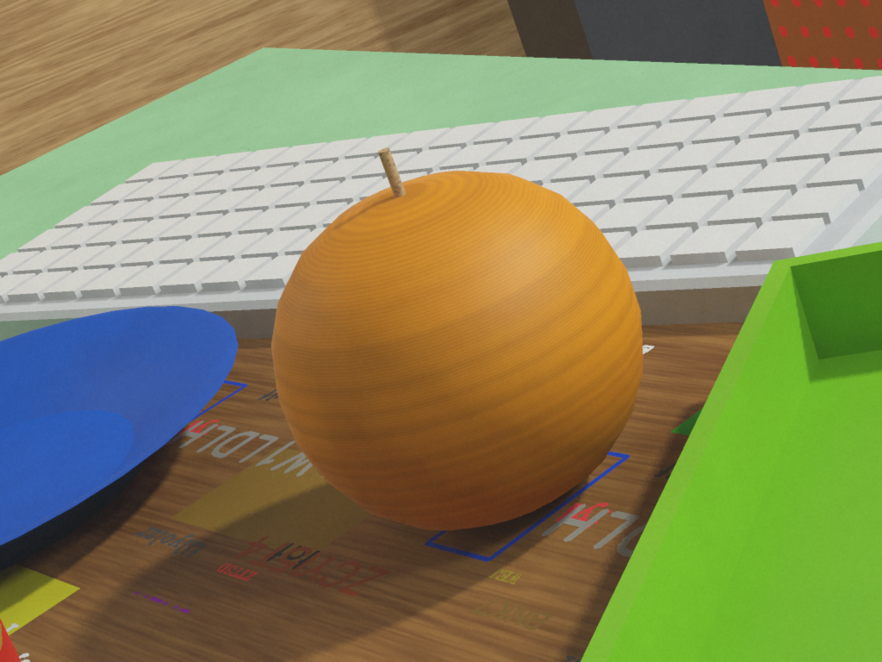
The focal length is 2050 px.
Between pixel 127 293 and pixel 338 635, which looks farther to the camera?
pixel 127 293

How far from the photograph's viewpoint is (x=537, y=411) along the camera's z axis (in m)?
0.402

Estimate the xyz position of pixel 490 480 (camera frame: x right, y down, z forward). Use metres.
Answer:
(0.010, 0.030, 0.407)

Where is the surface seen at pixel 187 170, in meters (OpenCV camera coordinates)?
(-0.093, -0.059, 0.752)

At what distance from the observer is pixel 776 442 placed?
41.5 centimetres

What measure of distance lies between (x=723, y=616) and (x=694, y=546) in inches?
0.56

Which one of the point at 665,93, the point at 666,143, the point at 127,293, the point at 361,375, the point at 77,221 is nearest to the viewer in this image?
the point at 361,375

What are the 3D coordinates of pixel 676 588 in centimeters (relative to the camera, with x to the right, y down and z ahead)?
(4.1, 4.4, 35.3)

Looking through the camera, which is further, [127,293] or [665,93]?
[665,93]

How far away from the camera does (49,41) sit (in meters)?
3.164

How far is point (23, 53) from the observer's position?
315.5cm

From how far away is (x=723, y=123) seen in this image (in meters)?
0.586

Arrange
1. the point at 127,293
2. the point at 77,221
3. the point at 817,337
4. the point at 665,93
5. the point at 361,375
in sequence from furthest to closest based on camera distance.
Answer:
the point at 77,221 > the point at 665,93 > the point at 127,293 > the point at 817,337 > the point at 361,375

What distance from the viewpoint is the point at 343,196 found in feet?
2.136

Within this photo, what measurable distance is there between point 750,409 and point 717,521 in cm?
3.5

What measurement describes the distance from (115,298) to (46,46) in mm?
2605

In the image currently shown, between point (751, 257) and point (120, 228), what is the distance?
11.25 inches

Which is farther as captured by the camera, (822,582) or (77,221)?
(77,221)

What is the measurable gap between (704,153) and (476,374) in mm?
192

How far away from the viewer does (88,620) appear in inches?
18.27

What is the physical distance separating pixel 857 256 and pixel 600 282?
2.40 inches

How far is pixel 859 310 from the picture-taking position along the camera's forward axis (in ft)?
1.449

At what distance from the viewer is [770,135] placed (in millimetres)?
566
